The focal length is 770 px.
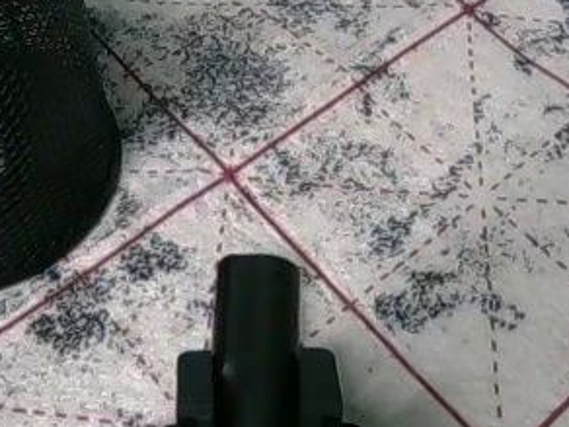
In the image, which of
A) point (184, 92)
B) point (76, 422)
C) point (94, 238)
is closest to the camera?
point (76, 422)

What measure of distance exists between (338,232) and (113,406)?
0.240ft

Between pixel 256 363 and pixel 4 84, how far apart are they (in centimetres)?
7.7

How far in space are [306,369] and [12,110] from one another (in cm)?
8.2

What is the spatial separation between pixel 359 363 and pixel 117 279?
0.065m

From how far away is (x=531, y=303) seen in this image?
7.93 inches

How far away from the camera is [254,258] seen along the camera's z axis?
6.79 inches

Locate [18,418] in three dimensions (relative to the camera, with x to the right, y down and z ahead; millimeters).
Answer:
(-63, 48, 182)

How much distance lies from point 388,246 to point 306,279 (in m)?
0.024

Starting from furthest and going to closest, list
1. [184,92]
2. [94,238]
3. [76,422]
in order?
[184,92], [94,238], [76,422]

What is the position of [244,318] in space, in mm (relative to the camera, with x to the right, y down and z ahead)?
(-9, 22, 167)

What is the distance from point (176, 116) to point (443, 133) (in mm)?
79

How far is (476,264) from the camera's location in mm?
207

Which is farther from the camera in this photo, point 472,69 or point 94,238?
point 472,69

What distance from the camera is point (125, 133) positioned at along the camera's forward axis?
0.738 ft

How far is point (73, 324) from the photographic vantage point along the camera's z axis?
0.194 m

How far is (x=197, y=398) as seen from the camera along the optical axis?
6.14 inches

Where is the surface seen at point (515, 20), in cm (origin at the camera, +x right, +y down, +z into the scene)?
(7.5, -6.3, 25.1)

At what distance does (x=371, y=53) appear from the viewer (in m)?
0.242

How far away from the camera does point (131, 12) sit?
249 mm

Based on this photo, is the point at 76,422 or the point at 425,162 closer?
the point at 76,422

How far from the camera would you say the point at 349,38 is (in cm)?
24.5

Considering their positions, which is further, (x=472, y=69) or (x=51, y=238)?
(x=472, y=69)
